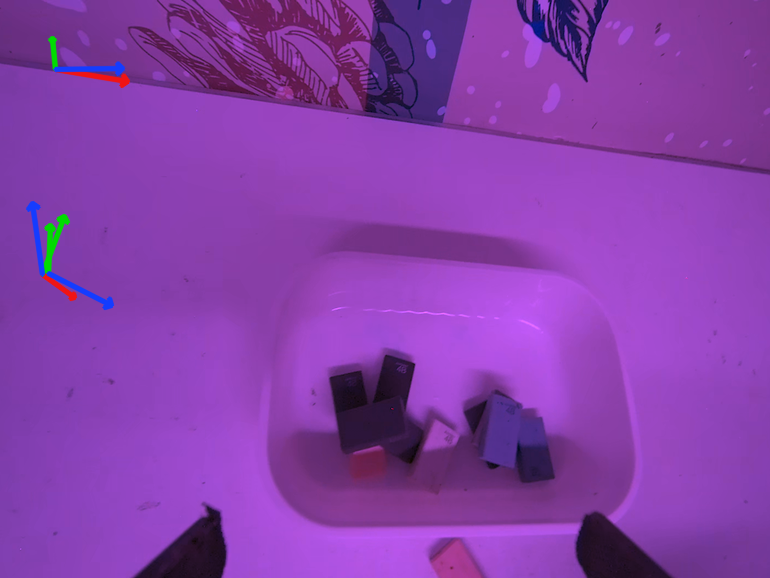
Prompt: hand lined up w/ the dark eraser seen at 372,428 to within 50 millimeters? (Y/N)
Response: N

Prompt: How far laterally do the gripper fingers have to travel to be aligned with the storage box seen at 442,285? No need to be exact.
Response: For the fingers to line up with the storage box seen at 442,285, the hand should shift 36 millimeters to the right.

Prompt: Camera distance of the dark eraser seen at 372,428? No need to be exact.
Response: The depth of the dark eraser seen at 372,428 is 241 millimeters.

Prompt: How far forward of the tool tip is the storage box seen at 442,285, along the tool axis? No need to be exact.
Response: Projected onto the approach axis, the distance from the fingertips to the storage box seen at 442,285 comes to 201 millimeters.

